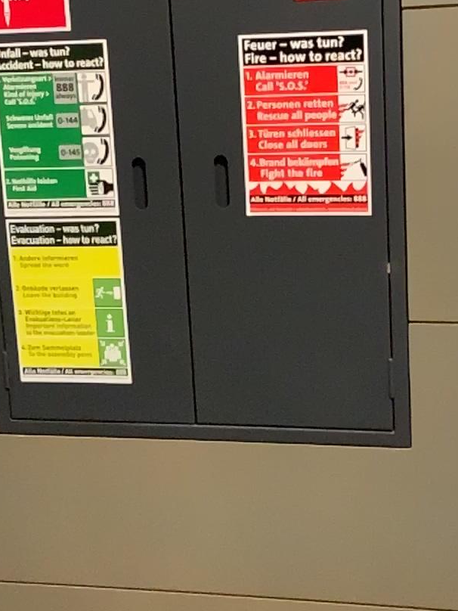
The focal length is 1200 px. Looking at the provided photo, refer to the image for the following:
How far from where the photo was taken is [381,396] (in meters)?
2.02

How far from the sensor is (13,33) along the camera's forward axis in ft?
6.58

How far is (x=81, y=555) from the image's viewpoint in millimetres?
2234

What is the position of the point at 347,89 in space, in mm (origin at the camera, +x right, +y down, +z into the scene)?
(188, -343, 1899)

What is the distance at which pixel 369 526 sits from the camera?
2.07m

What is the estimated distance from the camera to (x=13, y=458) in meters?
2.21

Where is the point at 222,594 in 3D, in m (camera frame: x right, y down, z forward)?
(-0.01, 0.51, 2.18)

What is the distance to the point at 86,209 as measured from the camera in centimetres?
206

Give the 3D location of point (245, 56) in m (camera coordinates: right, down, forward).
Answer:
(0.03, -0.40, 1.92)

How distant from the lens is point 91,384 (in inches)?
84.5

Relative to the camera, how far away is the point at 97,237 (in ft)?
6.78

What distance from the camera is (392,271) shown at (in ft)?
6.32
